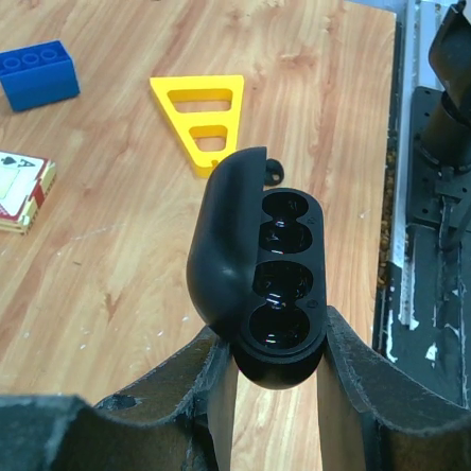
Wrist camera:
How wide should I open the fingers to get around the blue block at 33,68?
roughly 6.3 centimeters
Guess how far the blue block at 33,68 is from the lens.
roughly 40.9 centimeters
